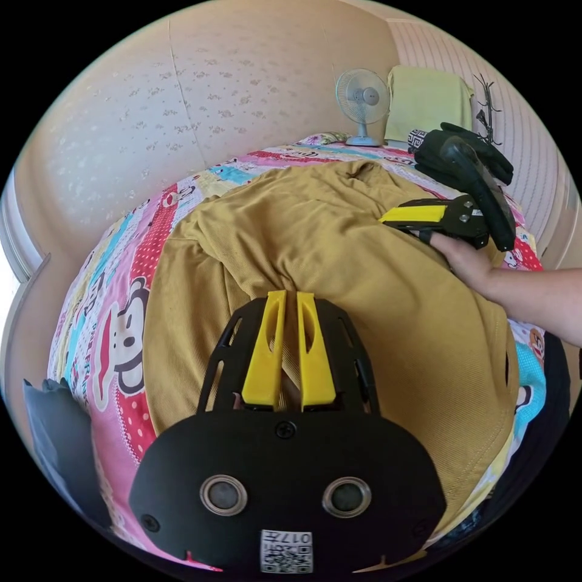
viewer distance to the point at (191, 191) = 27.0 inches.
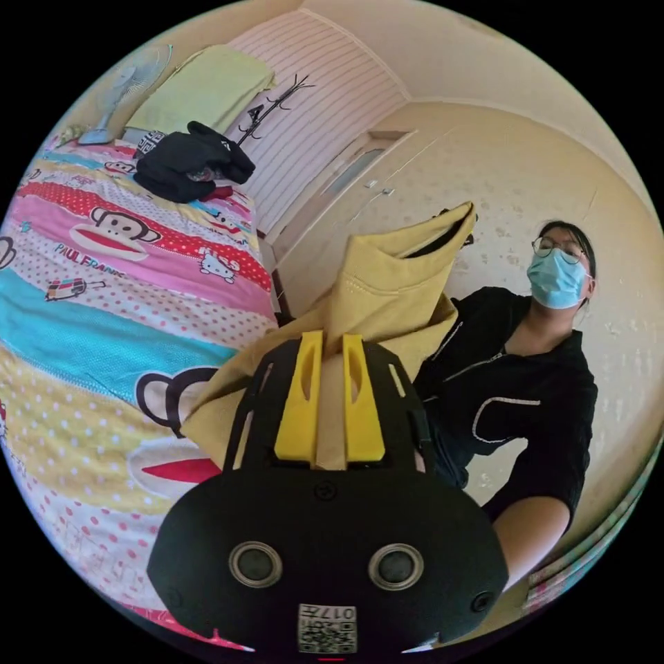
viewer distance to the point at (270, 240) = 111.7 inches.
